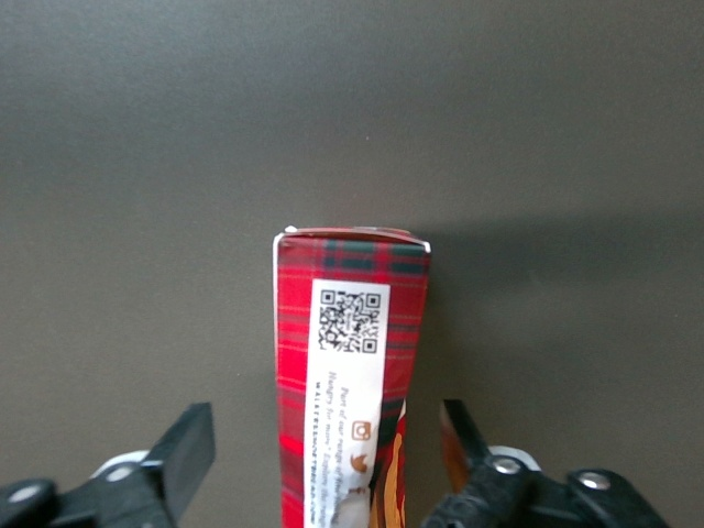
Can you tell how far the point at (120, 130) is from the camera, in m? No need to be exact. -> 0.22 m
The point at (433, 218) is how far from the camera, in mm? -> 211 mm
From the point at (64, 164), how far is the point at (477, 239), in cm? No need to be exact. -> 22 cm
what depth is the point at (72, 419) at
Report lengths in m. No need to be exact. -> 0.24 m
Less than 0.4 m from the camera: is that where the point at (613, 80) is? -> yes
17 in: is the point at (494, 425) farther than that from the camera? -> no
